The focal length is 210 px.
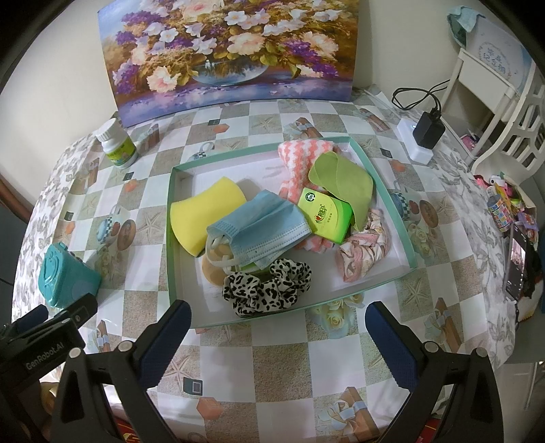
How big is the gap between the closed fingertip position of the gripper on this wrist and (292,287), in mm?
73

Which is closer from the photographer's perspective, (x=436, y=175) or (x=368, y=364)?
(x=368, y=364)

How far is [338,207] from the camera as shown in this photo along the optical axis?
230 mm

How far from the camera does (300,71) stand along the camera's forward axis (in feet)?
1.164

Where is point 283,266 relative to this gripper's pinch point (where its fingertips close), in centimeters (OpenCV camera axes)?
(0.6, -1.0, 7.6)

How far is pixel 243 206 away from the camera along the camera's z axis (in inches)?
9.15

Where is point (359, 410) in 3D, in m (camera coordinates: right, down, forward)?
(0.097, 0.198, 0.169)

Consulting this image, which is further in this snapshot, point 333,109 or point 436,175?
point 333,109

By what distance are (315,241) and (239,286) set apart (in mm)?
109

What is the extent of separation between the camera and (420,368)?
0.053 meters

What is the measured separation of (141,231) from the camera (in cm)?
27.7

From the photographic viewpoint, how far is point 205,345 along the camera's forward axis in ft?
0.699

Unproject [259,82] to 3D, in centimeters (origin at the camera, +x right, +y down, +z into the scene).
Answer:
(-3.8, -35.6, 37.6)

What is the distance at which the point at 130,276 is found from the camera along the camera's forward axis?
248mm

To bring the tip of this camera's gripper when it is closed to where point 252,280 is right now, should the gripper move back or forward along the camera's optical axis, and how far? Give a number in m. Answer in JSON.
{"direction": "forward", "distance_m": 0.063}

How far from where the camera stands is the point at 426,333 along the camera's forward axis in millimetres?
212

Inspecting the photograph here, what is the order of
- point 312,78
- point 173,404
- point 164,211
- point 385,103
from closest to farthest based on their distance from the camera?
1. point 173,404
2. point 164,211
3. point 312,78
4. point 385,103

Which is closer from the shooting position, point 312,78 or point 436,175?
point 436,175

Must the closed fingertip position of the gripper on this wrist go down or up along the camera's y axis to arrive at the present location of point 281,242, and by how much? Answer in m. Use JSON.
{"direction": "up", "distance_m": 0.034}

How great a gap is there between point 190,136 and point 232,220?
27.0 cm

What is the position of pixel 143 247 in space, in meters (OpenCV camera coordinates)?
(-0.197, 0.010, 0.266)

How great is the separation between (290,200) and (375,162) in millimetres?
197

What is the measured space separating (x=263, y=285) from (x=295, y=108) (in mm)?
385

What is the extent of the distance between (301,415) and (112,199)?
45.7cm

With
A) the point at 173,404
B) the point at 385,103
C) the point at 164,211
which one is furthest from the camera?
the point at 385,103

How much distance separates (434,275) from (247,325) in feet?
0.900

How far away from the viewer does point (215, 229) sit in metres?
0.207
